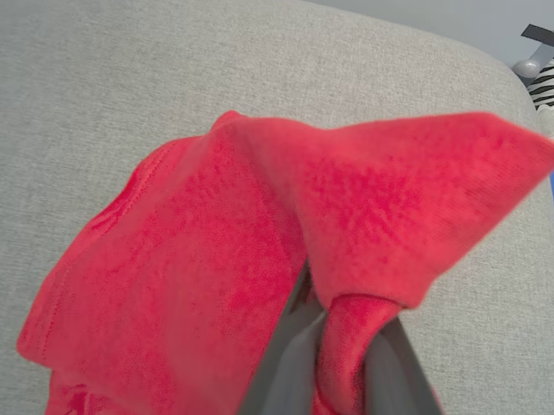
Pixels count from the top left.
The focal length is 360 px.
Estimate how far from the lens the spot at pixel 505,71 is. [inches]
14.0 in
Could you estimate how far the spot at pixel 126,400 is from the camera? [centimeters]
16.3 cm
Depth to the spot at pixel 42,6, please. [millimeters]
309 mm
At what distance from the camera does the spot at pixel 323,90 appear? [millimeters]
297 mm
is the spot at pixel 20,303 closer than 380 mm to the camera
yes
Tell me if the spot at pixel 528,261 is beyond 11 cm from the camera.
yes
